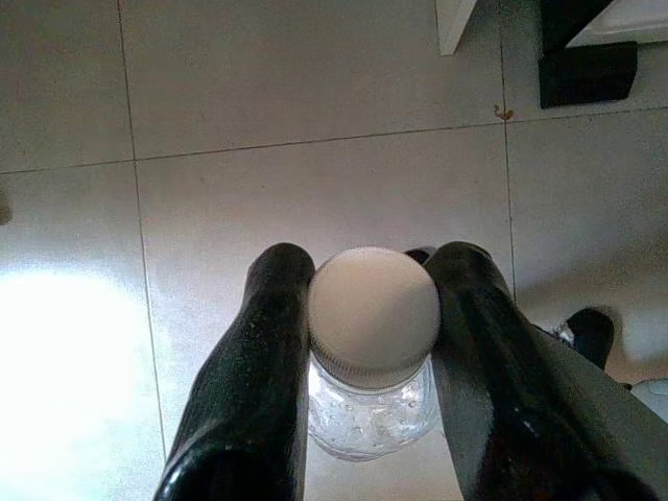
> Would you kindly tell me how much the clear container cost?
I'm sorry, but the photo can't tell me what the container cost.
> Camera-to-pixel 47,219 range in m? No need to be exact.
About 0.71 meters
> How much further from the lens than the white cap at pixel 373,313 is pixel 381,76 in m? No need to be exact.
About 0.55 meters
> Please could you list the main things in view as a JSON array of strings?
["black gripper fingers", "clear container", "pale ridged cap", "tiled floor", "white leg-like object", "black block-shaped object", "small brown mark on the floor", "dark object on the right"]
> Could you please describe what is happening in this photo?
Two black gripper fingers are on either side of a clear container with a pale, ridged cap, seen from above. Below is a floor of large, light tiles with a bright patch of light at the left. Parts of a white object and some black objects show near the upper right, and another dark object is on the right.
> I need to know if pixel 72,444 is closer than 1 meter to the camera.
Yes
